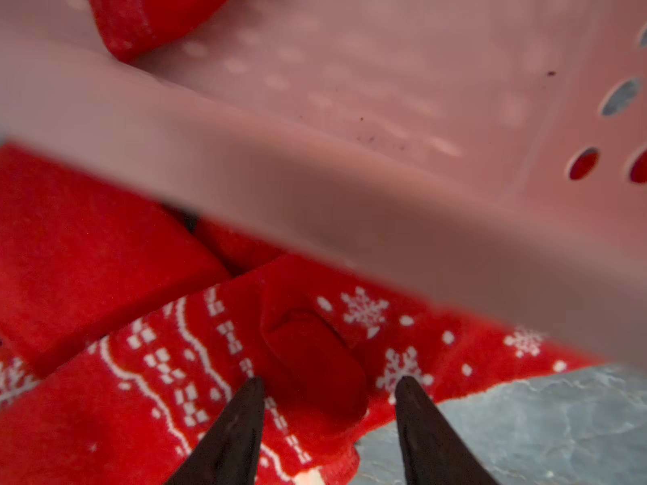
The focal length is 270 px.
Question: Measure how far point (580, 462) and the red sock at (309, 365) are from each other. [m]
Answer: The distance of point (580, 462) from the red sock at (309, 365) is about 0.120 metres.

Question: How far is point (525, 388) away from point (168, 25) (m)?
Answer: The actual distance between point (525, 388) and point (168, 25) is close to 0.172 metres.

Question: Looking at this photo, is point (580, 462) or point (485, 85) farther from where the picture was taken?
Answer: Out of point (580, 462) and point (485, 85), the one further from the camera is point (580, 462).

